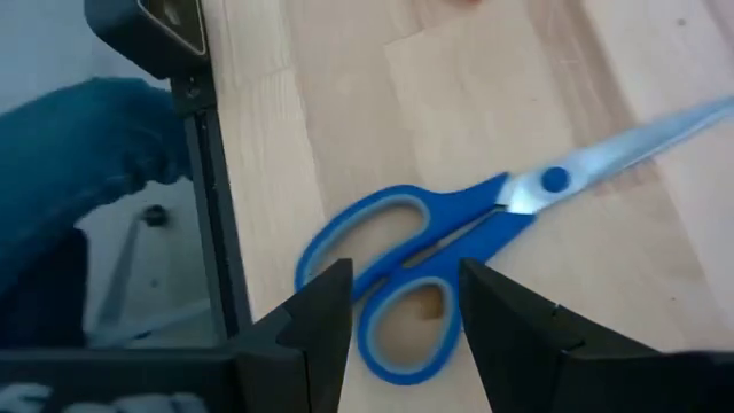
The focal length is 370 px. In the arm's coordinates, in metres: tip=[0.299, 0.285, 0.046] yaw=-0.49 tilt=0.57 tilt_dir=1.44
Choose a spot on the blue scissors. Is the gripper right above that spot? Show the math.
Blue scissors: pixel (460, 248)
Spot straight below the gripper: (417, 271)
Gap right in the picture ≈ 0.018 m
Gap up in the picture ≈ 0.009 m
Picture right, in the arm's axes = (cos(yaw), sin(yaw)) = (cos(-0.49), sin(-0.49)) = (0.882, -0.471)
Picture up, in the arm's axes = (-sin(yaw), cos(yaw)) = (0.471, 0.882)
Move = gap right × picture right + gap up × picture up = 0.018 × (0.882, -0.471) + 0.009 × (0.471, 0.882) = (0.020, -0.001) m
Target = tip + move = (0.299, 0.285) + (0.020, -0.001) = (0.319, 0.284) m
Length of the move = √(0.020² + (-0.001)²) = 0.02002 m
Lined up (within 0.02 m)? 0.02002 ≥ 0.02, so no
